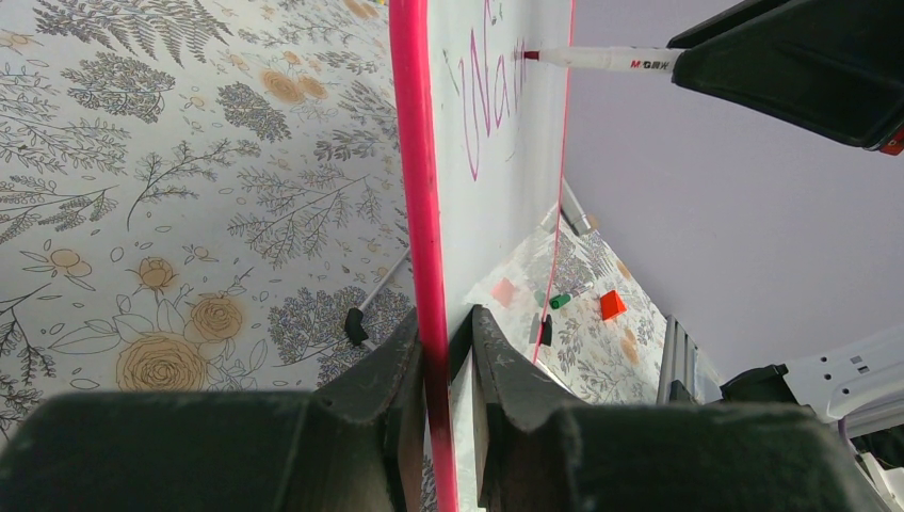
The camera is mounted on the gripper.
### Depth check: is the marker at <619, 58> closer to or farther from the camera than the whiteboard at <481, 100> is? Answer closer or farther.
farther

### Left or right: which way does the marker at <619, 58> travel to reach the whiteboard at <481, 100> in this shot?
left

